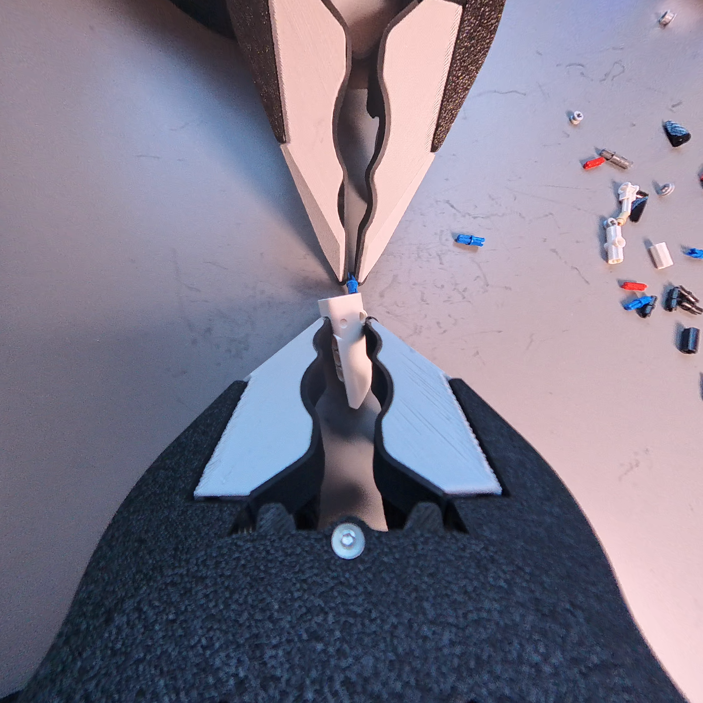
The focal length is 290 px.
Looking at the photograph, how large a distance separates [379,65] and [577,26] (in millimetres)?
268

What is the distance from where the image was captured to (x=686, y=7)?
0.27 meters

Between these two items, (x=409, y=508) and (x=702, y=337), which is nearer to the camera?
(x=409, y=508)

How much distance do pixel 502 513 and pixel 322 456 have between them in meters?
0.04

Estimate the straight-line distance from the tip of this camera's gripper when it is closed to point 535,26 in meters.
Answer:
0.28

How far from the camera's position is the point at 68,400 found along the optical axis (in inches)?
5.04

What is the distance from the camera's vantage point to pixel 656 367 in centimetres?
18.7

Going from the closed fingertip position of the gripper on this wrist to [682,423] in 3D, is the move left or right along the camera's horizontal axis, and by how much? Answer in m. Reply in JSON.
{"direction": "right", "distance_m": 0.205}

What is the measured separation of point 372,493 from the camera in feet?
0.47

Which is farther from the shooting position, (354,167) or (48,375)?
(354,167)

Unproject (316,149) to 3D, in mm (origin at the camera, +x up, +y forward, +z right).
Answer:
(81, 118, -14)

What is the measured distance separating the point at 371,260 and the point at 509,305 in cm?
9.1

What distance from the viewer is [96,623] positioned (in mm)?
45

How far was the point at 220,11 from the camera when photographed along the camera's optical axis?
169mm

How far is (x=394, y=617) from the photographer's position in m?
0.04

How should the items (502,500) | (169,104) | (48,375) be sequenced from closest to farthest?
1. (502,500)
2. (48,375)
3. (169,104)

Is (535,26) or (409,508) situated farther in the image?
(535,26)

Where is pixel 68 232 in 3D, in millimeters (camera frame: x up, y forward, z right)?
(57, 140, -135)

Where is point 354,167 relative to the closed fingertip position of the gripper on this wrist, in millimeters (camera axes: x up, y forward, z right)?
(96, 23, 2)

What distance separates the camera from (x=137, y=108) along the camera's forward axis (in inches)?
6.23

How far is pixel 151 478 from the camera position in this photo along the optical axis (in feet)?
0.21

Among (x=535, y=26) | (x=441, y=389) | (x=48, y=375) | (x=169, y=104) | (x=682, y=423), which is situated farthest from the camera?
(x=535, y=26)

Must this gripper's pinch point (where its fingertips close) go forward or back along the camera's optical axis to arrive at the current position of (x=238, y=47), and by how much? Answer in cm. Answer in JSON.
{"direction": "forward", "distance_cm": 2.4}

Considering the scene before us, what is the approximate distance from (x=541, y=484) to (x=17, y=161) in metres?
0.25

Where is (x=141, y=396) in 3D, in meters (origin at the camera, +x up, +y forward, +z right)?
(-0.020, 0.133, -0.095)

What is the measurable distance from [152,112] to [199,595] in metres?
0.22

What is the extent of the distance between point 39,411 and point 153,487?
10.9 cm
